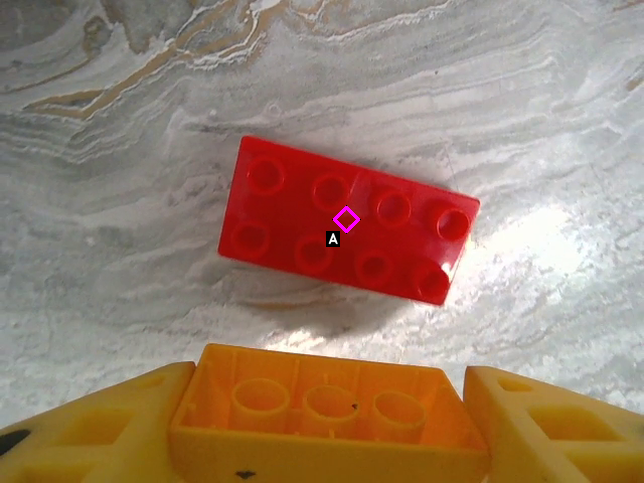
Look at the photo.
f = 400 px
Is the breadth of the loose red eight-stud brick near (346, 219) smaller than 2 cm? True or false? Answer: False
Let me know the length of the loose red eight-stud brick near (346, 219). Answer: Roughly 6.2 cm
